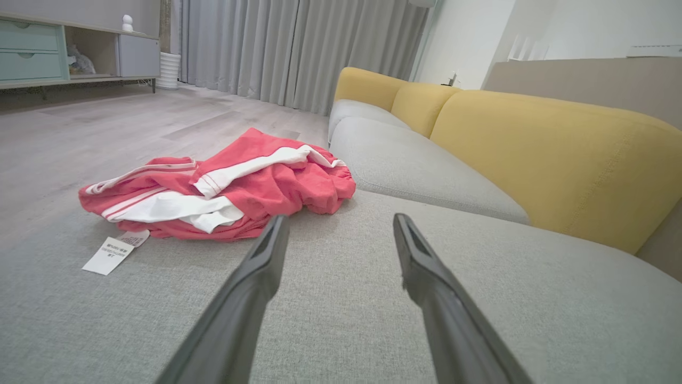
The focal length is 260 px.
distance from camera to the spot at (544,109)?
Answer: 86.9cm
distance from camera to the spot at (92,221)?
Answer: 26.3cm
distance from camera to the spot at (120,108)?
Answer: 184.4cm
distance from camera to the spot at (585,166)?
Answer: 67.2cm
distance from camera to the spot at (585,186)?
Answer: 66.8cm
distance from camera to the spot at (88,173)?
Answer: 100.8cm
